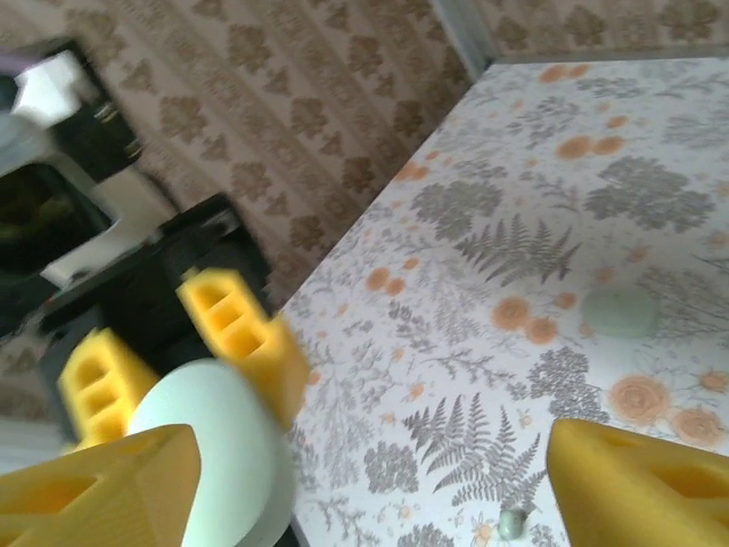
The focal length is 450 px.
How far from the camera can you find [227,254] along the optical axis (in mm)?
170

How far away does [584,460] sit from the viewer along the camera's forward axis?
0.079 m

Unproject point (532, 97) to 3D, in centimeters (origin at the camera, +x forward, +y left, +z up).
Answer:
(66.5, -24.8, 26.4)

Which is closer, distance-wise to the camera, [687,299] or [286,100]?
[687,299]

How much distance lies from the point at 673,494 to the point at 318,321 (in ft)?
2.023

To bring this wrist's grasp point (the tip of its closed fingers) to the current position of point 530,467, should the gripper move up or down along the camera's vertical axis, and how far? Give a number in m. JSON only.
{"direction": "down", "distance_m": 0.130}

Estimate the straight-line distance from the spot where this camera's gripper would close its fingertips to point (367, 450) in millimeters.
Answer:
422

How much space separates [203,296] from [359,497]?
372 mm

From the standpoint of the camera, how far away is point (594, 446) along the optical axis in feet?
0.253

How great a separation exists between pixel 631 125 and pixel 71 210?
57.5 cm

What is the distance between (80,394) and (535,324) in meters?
0.403

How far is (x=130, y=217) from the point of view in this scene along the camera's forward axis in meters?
0.180

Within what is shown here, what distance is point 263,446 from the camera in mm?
122

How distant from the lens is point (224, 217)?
19.5 cm

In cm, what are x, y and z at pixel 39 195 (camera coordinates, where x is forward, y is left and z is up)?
(13.5, 10.1, 2.4)

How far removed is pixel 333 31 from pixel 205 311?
26.52 inches

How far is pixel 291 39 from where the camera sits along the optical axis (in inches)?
26.65

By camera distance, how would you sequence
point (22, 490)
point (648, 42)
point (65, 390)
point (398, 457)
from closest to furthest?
point (22, 490), point (65, 390), point (398, 457), point (648, 42)

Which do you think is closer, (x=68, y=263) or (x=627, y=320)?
(x=68, y=263)

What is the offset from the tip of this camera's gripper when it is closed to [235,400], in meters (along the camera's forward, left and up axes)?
(0.037, 0.040, -0.002)

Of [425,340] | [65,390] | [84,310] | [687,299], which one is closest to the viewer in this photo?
[65,390]

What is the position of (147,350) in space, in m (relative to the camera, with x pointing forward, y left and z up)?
(0.195, 0.097, -0.034)

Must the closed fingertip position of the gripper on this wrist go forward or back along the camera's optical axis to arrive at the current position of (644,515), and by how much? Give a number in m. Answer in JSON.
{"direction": "back", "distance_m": 0.030}

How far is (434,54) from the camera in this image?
0.807 metres

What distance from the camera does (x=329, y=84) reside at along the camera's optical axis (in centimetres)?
73.2

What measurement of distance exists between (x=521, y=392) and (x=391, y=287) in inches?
9.54

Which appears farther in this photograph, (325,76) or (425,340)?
(325,76)
